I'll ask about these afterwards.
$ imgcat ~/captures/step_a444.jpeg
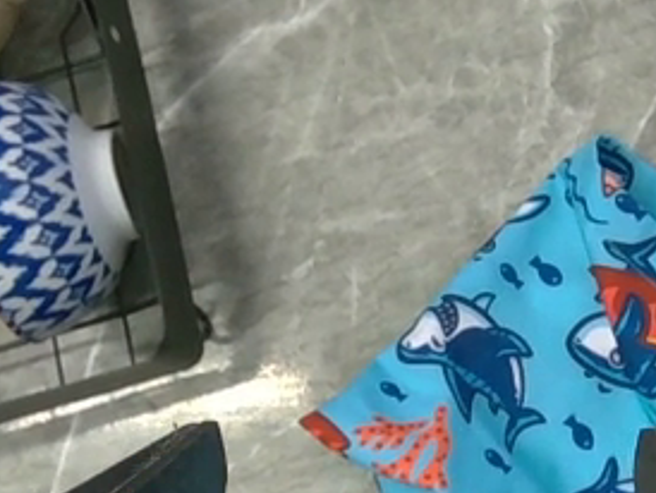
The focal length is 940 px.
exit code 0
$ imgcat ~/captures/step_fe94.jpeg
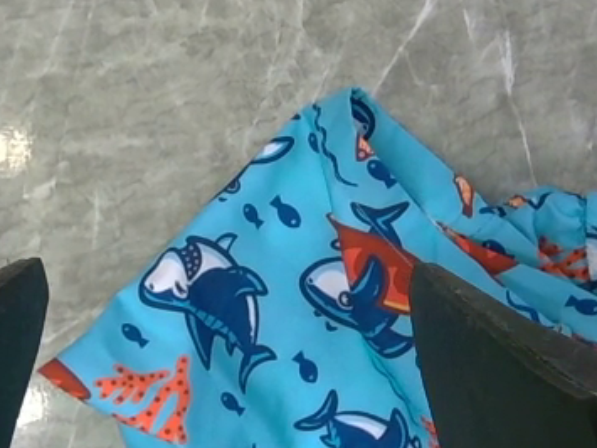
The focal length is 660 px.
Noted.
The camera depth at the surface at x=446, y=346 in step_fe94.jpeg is 5 inches.
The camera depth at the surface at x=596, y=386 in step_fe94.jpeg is 3 inches.
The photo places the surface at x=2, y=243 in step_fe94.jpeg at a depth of 12 inches.
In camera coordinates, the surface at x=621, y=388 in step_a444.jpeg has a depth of 16 inches.
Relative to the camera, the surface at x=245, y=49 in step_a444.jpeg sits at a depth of 20 inches.
